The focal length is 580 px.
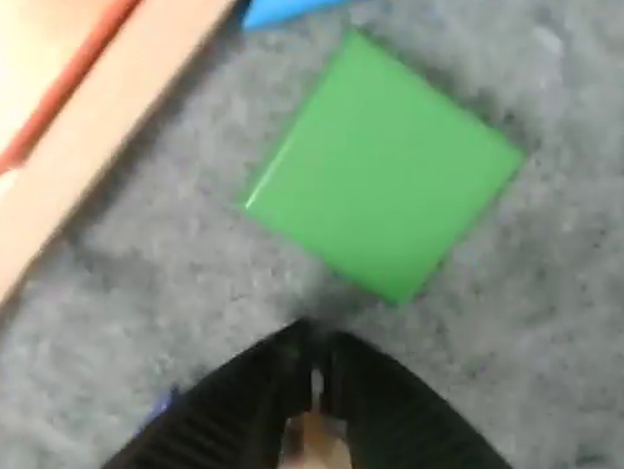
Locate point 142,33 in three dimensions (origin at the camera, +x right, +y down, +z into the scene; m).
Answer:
(-0.025, -0.030, 0.089)

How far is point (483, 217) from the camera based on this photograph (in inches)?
4.28

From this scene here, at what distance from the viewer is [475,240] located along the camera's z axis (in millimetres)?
111

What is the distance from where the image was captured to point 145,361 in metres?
0.121

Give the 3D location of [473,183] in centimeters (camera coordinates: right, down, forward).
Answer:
(2.7, -0.9, 9.6)

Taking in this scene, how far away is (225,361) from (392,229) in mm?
47

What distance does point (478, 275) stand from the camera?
114 millimetres

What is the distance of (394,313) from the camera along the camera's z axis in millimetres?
117

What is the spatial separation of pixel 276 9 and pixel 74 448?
0.102 m

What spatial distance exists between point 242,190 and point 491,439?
79 millimetres

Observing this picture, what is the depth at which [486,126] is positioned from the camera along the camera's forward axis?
0.306 feet

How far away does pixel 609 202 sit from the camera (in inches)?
4.19

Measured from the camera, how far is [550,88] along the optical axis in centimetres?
9.8

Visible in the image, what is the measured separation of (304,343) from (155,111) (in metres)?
0.052

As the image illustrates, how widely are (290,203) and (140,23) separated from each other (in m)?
0.035

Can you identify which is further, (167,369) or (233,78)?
(167,369)

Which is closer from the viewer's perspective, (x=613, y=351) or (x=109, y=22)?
(x=109, y=22)

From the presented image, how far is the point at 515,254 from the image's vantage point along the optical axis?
4.39 inches

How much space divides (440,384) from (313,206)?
0.053 meters

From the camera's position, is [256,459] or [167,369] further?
[167,369]

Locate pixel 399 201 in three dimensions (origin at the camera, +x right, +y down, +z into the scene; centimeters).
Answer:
(1.5, -0.6, 9.7)
